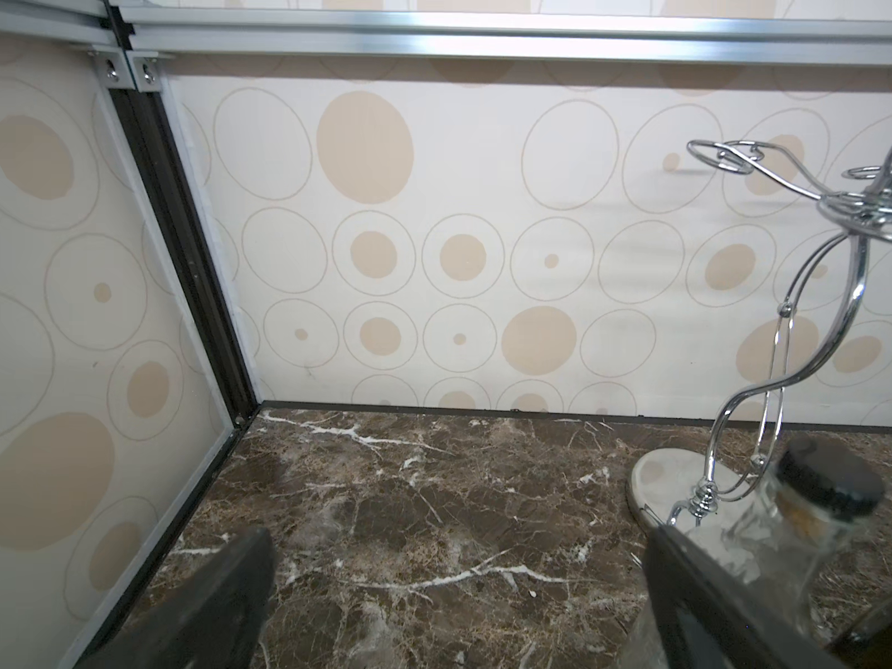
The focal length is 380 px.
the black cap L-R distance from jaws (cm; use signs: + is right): +13
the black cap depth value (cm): 13
